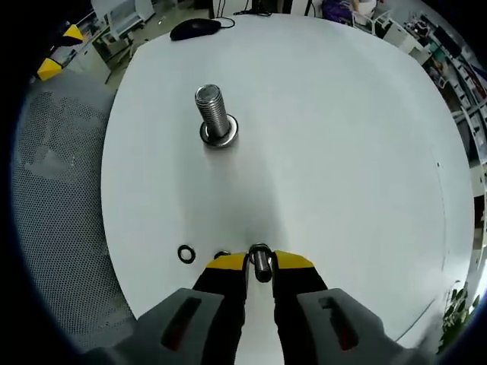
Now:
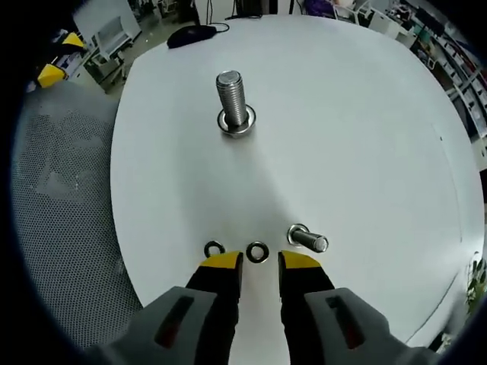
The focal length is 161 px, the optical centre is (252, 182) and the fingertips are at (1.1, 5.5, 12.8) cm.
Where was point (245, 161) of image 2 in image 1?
[225, 171]
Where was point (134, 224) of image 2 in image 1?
[120, 220]
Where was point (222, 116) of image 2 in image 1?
[204, 128]
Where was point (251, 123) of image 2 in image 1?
[233, 135]
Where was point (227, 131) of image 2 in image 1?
[207, 142]
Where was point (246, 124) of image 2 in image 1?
[228, 136]
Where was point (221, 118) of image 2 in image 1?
[204, 129]
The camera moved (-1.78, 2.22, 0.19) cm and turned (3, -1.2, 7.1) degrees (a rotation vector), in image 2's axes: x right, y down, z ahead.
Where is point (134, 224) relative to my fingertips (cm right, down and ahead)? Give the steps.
Same point in image 1: (120, 220)
Lens distortion: too large to triangulate
Depth by eye ≈ 13.8 cm
Right of the camera ≈ -13.1 cm
Down from the camera ≈ 4.7 cm
From the fingertips = (right, down, depth) - fingertips = (-13.1, 4.7, 13.8) - (1.1, 5.5, 12.8) = (-14.2, -0.8, 1.0) cm
Would closing now pinch that exact spot? no
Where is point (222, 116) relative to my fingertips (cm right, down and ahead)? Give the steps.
Same point in image 1: (204, 128)
Lens distortion: small
With the camera's turn undone = (204, 128) rotated by (-3, 1.2, -7.1) degrees = (203, 143)
Shift in y = 143 - 116 = 27 px
Pixels from centre = 143 - 182 = -39 px
Depth = (focal length × move down - pixels from centre × move ahead) / shift = (161 × 2.22 - (-39) × 0.19) / 27 = (357.42 - (-7.41)) / 27 = 364.83 / 27 = 13.5 cm
Right of the camera ≈ -2.7 cm
Down from the camera ≈ -5.9 cm
From the fingertips = (right, down, depth) - fingertips = (-2.7, -5.9, 13.5) - (1.1, 5.5, 12.8) = (-3.8, -11.4, 0.7) cm
Would closing now pinch that exact spot? no
